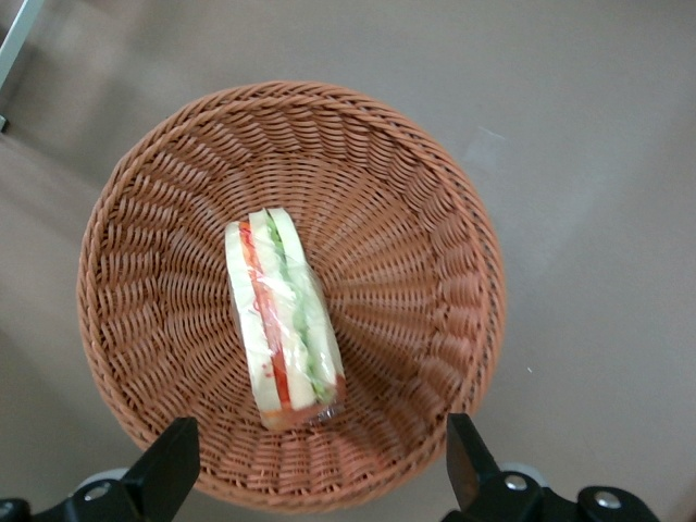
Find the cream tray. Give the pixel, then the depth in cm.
I can't find the cream tray in this picture.
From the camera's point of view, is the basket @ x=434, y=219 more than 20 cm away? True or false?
true
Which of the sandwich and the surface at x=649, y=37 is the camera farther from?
The surface at x=649, y=37, I'd say.
